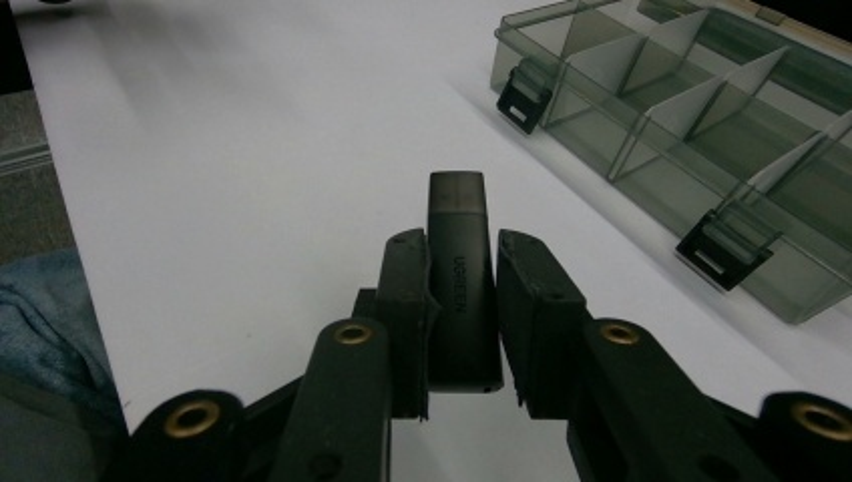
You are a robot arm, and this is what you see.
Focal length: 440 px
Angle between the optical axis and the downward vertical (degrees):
39
